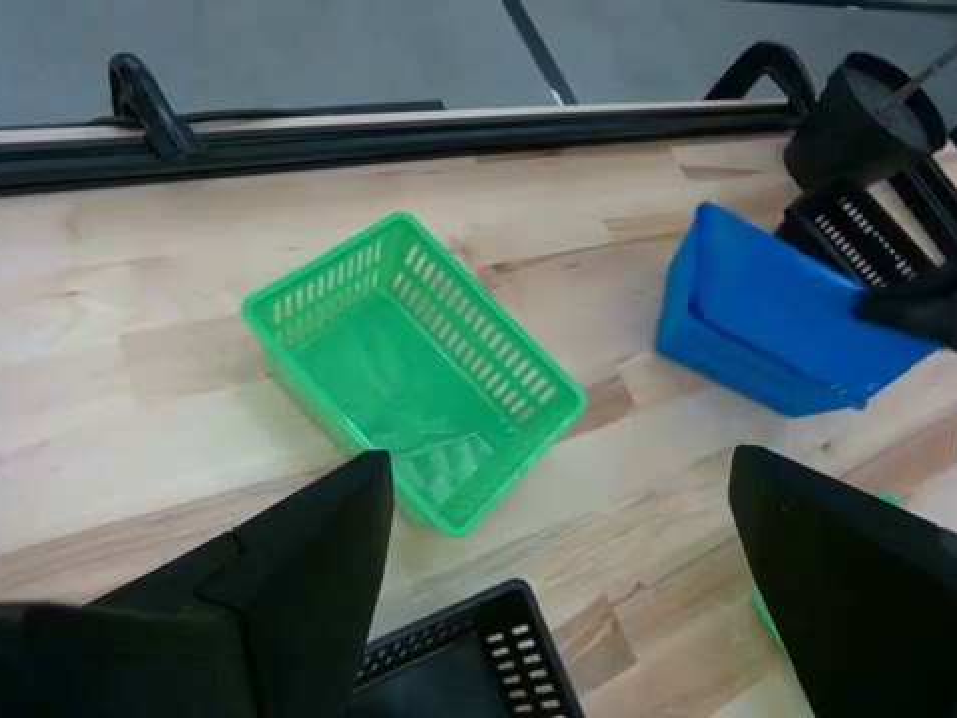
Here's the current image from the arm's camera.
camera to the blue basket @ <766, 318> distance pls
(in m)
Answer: Depth: 0.423 metres.
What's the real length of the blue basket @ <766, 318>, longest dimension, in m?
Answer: That's around 0.163 metres.
